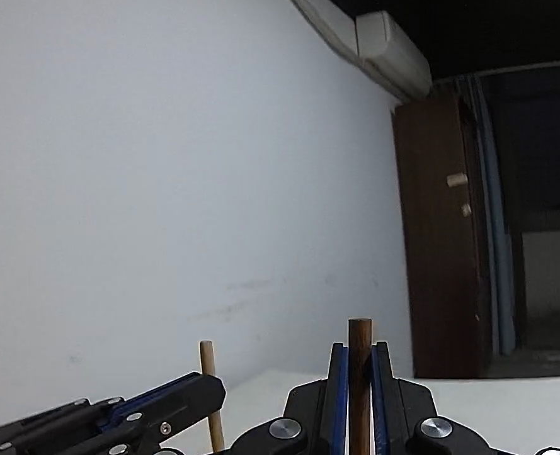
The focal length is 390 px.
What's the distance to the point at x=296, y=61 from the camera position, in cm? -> about 163.7cm
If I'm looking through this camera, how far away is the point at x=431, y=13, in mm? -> about 2314mm
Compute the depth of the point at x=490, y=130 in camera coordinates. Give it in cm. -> about 281.9cm
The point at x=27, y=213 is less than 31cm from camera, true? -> no
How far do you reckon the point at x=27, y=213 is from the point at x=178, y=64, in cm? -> about 65.0cm
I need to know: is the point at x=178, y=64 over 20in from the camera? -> yes
